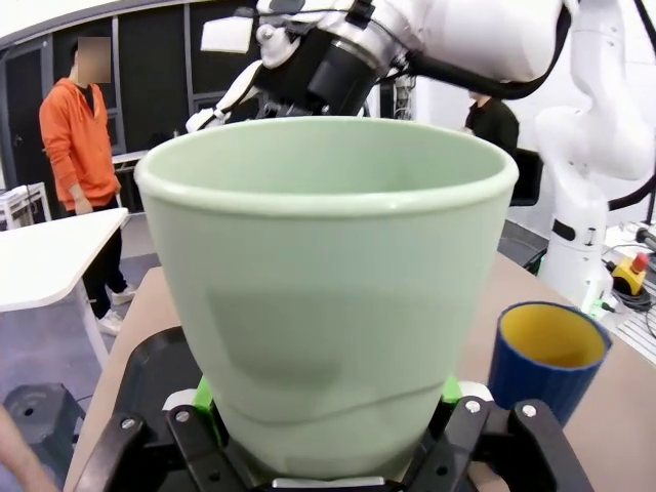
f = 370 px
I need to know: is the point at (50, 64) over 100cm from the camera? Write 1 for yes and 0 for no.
1
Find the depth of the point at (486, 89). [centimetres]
~28.6cm
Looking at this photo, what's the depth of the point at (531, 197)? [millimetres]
~2284mm
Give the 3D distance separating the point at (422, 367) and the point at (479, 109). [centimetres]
~234.6cm
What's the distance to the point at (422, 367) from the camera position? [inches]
~2.9in
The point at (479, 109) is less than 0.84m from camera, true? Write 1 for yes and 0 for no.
0
